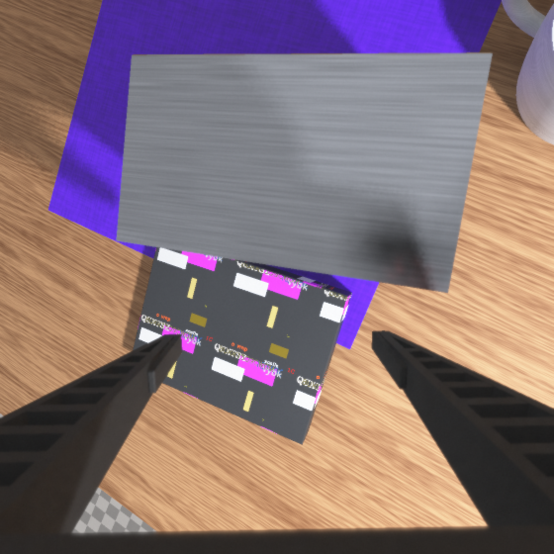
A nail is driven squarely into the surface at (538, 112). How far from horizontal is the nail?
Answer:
Approximately 5 deg.
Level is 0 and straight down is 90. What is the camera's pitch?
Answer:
Approximately 73 deg.
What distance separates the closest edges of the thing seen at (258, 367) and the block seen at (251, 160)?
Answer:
Approximately 0.3 in.
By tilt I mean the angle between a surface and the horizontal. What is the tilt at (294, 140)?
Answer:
Approximately 0 deg.
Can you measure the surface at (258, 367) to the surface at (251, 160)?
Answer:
Approximately 6.3 in.
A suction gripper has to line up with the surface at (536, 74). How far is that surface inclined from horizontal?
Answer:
Approximately 88 deg.
